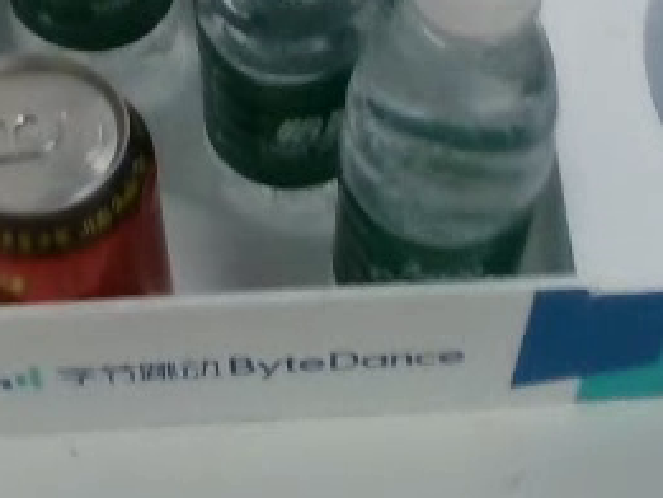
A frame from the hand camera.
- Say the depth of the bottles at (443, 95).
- 39.5 cm
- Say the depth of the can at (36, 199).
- 41.5 cm
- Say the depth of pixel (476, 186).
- 41.6 cm
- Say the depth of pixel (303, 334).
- 46.0 cm
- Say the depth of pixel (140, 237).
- 44.0 cm
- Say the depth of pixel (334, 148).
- 49.7 cm
